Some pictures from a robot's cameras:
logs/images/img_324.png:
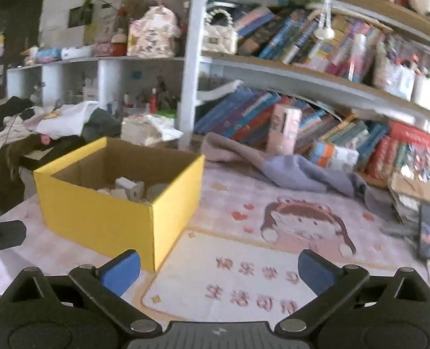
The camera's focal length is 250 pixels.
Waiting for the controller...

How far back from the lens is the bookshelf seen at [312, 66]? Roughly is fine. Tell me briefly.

I'd say 702 mm.

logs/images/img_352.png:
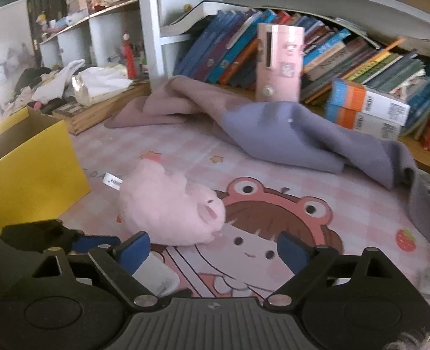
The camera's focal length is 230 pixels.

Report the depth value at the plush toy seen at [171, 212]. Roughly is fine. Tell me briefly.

The camera is 200 mm from the plush toy seen at [171, 212].

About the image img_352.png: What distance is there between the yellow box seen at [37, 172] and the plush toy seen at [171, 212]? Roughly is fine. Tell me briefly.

Approximately 186 mm.

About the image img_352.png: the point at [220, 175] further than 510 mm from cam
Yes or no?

no

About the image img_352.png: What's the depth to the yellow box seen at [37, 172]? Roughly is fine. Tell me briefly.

It's roughly 219 mm from the lens.

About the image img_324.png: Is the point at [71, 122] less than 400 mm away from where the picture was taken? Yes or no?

no

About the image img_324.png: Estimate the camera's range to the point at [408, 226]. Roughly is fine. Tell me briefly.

Roughly 503 mm.

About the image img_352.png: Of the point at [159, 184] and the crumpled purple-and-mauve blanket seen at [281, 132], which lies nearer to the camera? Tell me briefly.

That would be the point at [159, 184].

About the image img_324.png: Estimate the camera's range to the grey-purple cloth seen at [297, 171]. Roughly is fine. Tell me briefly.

Depth: 664 mm.

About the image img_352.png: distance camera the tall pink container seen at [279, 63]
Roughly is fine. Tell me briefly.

342 mm or so.

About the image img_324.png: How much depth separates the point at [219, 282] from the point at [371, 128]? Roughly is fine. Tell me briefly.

376 mm farther.

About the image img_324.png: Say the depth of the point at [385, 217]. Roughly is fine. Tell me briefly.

Approximately 587 mm.

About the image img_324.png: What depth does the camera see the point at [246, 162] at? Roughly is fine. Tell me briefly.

About 718 mm.

